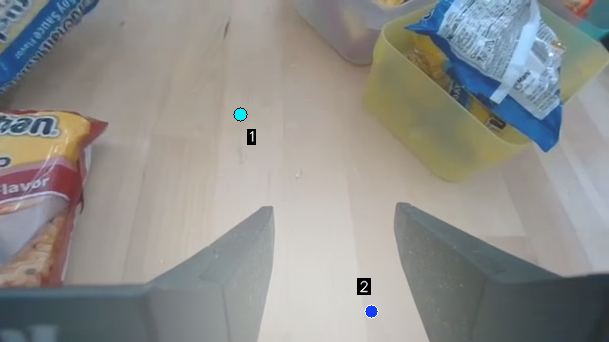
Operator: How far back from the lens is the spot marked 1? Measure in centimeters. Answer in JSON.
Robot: {"estimate_cm": 24.7}
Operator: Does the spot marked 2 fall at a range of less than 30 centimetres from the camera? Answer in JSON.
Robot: {"estimate": true}
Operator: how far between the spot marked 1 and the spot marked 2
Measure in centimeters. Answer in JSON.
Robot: {"estimate_cm": 17.2}
